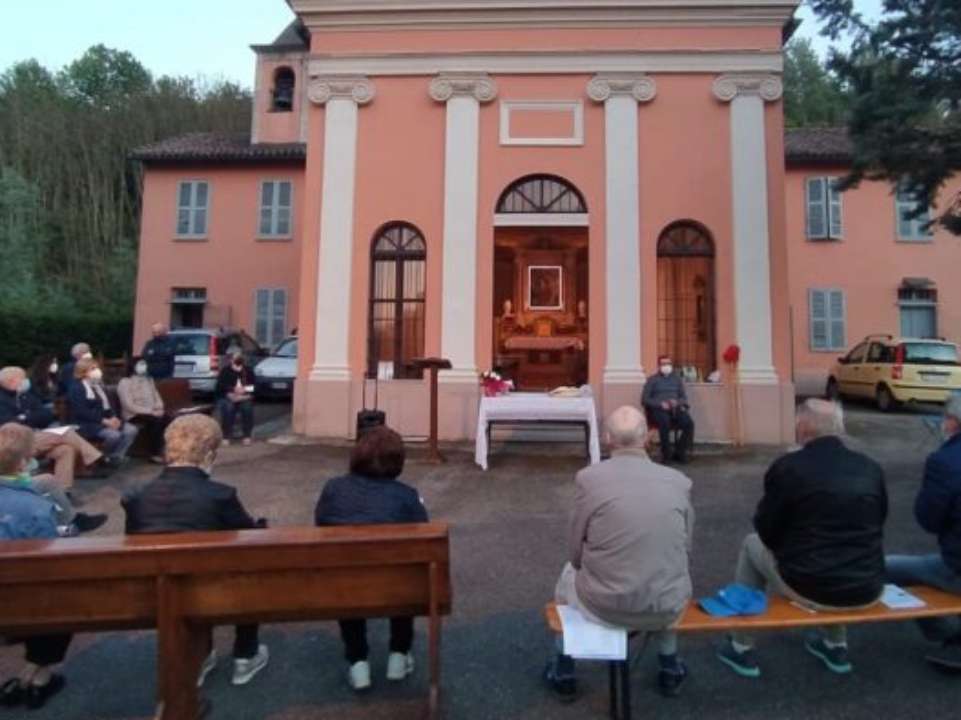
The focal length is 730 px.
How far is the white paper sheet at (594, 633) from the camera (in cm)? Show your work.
Endpoints: (560, 634), (627, 634)
Real span ≈ 28.3 cm
Span in pixels = 627 − 560 = 67 px
Distance from the camera = focal length × real span / span in pixels = 730 × 28.3 / 67 = 308.3 cm
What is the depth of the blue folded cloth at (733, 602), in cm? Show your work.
Endpoints: (698, 602), (767, 599)
Real span ≈ 32.2 cm
Span in pixels = √((767 − 698)² + (602 − 599)²) = 69 px
Distance from the camera = focal length × real span / span in pixels = 730 × 32.2 / 69 = 340.7 cm
